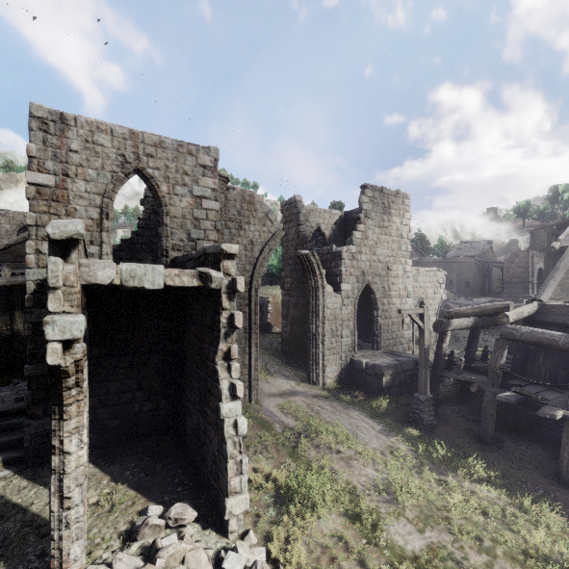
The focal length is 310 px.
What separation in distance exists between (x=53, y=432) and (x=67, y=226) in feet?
12.6

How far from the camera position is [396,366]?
15330 millimetres

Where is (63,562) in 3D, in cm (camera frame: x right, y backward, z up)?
(-402, -548, -505)

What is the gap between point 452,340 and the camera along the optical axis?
23.4 meters

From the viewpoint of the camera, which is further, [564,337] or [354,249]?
[354,249]

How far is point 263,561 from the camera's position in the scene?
6243mm

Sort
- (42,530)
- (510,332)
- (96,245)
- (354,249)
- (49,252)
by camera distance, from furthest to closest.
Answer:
(354,249)
(510,332)
(96,245)
(42,530)
(49,252)

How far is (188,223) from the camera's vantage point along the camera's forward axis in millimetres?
11723

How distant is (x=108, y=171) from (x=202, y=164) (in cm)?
335

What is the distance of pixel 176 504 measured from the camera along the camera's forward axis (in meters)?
7.25

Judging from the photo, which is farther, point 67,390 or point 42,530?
point 42,530

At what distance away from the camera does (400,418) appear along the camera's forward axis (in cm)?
1289

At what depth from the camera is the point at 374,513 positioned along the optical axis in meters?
7.70

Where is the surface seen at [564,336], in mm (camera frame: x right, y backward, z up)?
(8708, -9717, -1622)

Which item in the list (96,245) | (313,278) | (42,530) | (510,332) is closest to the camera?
(42,530)

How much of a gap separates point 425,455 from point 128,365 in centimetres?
1039

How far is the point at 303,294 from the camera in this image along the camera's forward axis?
63.6ft

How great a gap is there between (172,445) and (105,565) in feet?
14.6

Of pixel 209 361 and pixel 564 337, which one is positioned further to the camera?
pixel 564 337

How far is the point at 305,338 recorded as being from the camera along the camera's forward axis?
62.7 ft

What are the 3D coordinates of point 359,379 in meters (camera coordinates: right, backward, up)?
(3.89, -16.00, -4.95)

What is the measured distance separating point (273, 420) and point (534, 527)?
25.8 ft

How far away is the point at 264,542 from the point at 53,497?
4.40 metres
